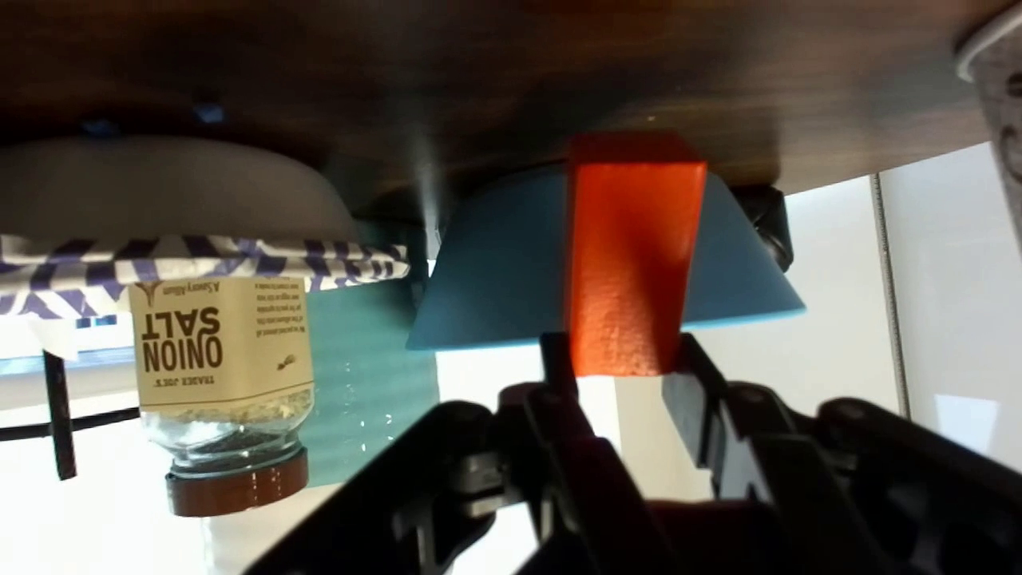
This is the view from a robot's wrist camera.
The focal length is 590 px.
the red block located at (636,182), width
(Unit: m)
Approx. 0.03m.
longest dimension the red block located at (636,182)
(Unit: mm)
Approx. 63mm.
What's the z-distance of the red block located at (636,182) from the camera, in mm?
Approx. 136mm.
